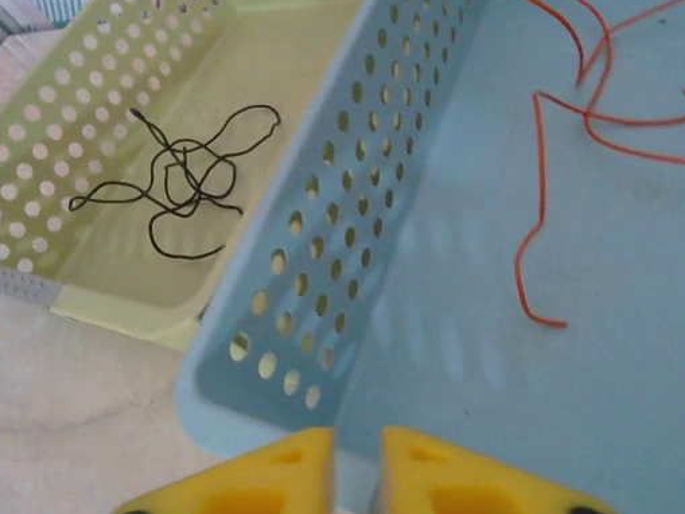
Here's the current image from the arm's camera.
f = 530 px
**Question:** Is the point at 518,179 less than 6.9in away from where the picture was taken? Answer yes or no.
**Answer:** No.

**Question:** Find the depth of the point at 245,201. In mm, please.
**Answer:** 293mm.

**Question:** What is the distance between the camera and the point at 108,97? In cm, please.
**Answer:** 33.8cm.

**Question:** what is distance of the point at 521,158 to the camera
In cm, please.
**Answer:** 23.7cm.

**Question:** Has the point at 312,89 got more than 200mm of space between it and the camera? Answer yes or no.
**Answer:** Yes.

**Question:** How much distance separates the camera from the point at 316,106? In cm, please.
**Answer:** 18.1cm.

